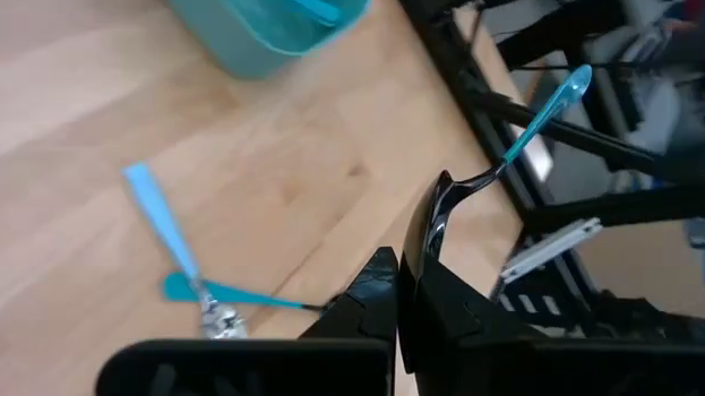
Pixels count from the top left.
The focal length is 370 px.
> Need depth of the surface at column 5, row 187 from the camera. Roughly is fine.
22 cm
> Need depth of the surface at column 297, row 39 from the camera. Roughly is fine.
36 cm
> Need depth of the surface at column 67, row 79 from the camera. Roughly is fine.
25 cm
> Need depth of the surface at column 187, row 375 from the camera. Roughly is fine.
4 cm
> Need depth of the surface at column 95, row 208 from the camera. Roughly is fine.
24 cm
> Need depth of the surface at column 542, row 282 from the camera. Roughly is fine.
62 cm
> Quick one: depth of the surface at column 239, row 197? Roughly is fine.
31 cm
